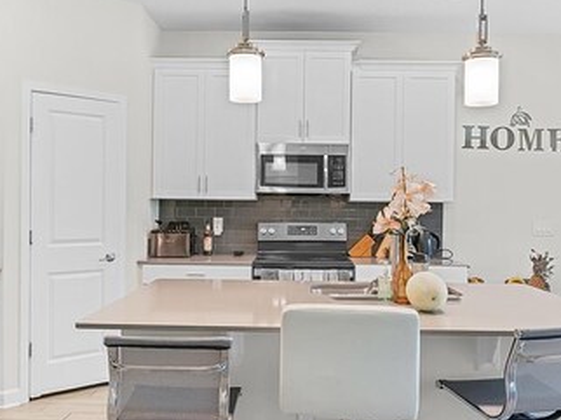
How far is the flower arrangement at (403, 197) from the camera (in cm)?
258.0
